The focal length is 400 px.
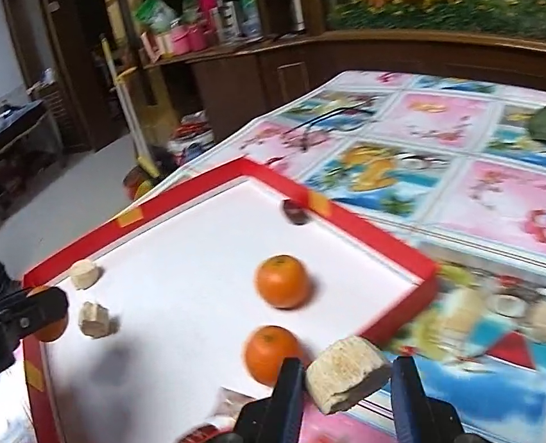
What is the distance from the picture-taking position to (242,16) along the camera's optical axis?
165.1 cm

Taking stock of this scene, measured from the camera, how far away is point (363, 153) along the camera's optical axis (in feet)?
1.384

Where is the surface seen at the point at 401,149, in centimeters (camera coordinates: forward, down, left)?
(41.5, -8.2, -13.8)

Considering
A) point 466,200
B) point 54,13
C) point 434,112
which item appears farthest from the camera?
point 54,13

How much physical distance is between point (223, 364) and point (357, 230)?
13.4cm

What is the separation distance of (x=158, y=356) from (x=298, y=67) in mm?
1413

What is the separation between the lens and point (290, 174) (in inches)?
16.48

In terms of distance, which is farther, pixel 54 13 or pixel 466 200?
pixel 54 13

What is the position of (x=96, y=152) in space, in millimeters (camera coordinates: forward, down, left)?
(3476, -681, 1694)

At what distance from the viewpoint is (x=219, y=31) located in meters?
1.689

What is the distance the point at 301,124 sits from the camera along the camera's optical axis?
1.705 ft

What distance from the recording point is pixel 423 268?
23.0 cm

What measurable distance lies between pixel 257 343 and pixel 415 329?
0.095 m

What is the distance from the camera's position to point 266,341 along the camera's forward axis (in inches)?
7.79

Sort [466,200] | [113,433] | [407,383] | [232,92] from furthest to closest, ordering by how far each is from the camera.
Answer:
[232,92] > [466,200] > [113,433] > [407,383]

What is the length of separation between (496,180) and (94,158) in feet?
11.903

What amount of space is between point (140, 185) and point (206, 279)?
207.8 centimetres

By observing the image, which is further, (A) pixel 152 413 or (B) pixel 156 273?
(B) pixel 156 273

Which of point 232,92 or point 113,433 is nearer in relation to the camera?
point 113,433

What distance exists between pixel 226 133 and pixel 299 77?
1.539 ft

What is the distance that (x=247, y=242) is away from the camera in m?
0.326

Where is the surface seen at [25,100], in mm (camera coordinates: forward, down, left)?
(3967, -1528, 3059)

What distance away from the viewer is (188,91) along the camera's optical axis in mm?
2104
